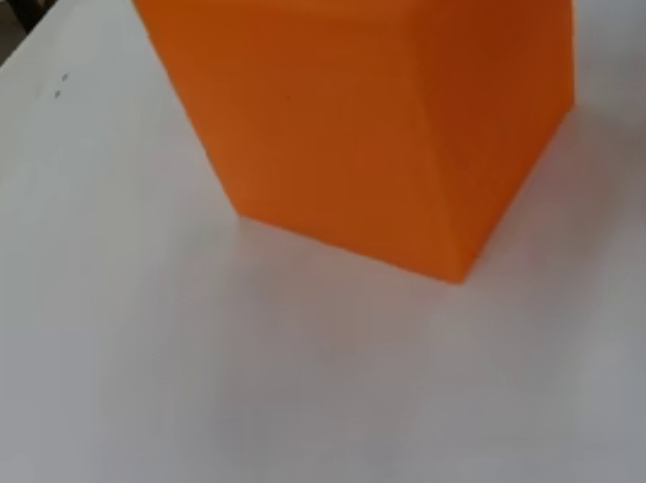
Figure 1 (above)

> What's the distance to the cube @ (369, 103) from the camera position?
It's about 102mm away.
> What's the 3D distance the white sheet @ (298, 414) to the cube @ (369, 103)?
Roughly 49mm.
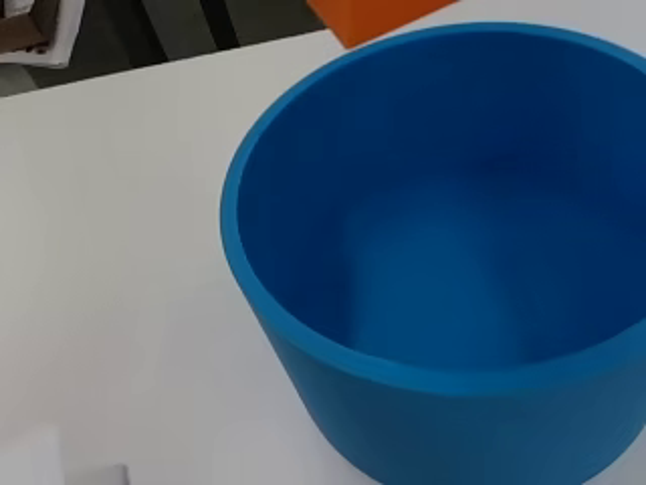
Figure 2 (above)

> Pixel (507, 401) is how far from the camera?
It's roughly 156mm from the lens.
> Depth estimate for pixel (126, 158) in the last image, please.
It's about 405mm away.
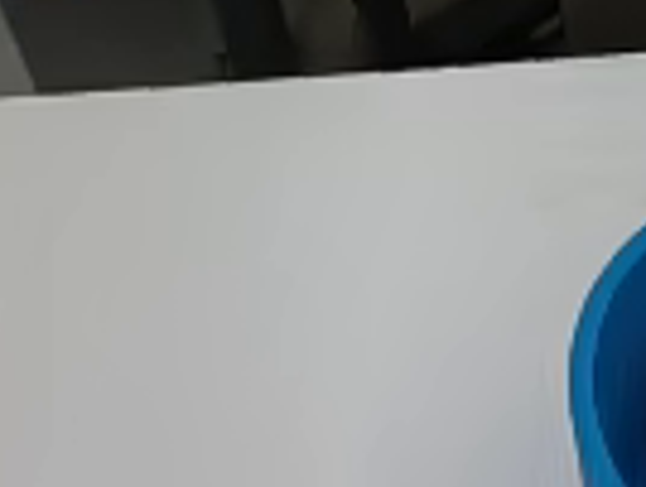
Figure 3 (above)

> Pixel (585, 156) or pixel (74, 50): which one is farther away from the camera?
Pixel (74, 50), by depth.
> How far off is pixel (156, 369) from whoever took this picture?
Around 545mm.
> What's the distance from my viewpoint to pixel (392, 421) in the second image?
About 182mm from the camera.
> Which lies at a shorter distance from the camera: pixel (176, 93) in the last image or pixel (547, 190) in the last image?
pixel (547, 190) in the last image
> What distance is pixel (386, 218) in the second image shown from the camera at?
313mm from the camera.
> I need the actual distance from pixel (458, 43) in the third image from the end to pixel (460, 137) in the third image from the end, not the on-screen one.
I get 14mm.
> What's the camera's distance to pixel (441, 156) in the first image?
Somewhere near 105mm.
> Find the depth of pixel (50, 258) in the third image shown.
597mm, roughly.
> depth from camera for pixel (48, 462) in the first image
It's 121mm away.
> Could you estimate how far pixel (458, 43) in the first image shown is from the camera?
That's 100mm.
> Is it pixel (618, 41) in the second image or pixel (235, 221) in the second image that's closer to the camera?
Pixel (235, 221) in the second image is closest.
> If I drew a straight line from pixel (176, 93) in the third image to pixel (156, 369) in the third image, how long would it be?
Around 161mm, point to point.
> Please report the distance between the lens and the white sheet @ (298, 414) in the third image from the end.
114mm from the camera.
